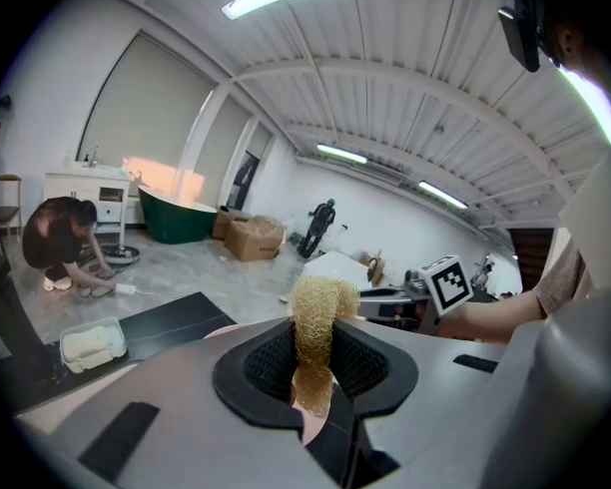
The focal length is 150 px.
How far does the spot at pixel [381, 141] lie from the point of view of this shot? The camera is 2435 mm from the spot at pixel [381, 141].
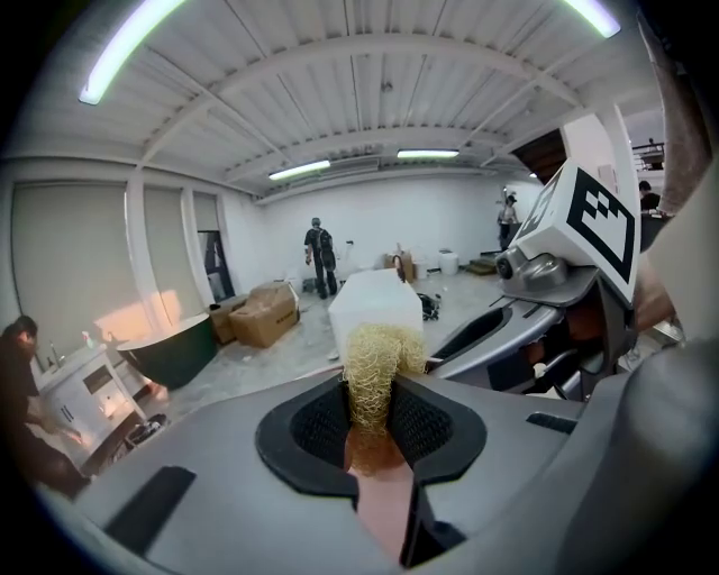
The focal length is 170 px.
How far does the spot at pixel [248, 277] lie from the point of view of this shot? The camera is 3338 mm from the spot at pixel [248, 277].
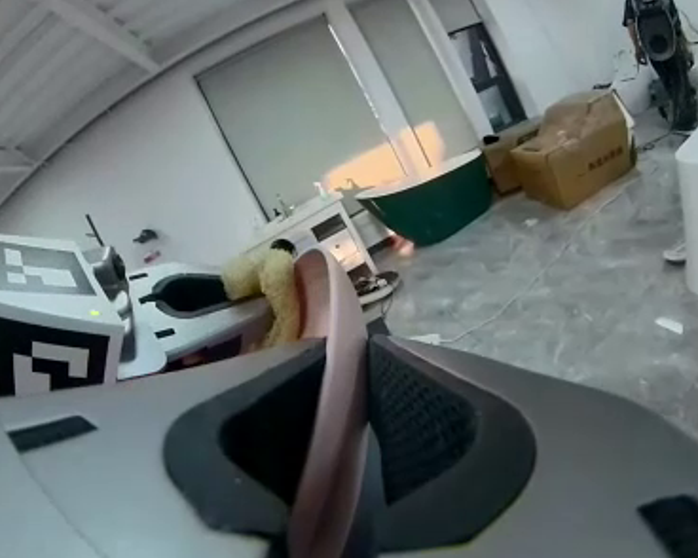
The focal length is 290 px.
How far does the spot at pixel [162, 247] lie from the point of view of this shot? The camera is 2774 mm from the spot at pixel [162, 247].
